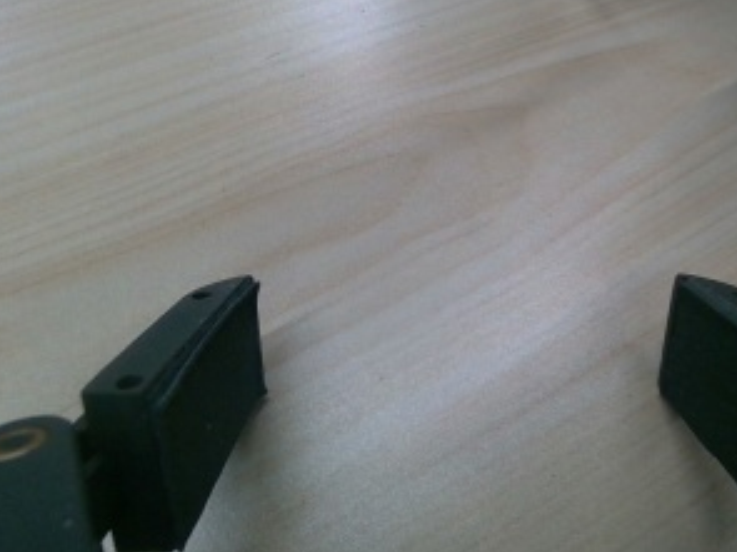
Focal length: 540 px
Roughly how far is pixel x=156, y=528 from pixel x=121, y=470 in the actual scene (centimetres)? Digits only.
0.8
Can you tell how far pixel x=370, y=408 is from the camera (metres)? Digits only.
0.104
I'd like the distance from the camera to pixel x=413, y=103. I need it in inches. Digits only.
5.5
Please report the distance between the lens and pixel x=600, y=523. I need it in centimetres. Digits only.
9.2
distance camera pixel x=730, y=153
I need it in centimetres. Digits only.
12.6
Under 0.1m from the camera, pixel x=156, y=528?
Yep
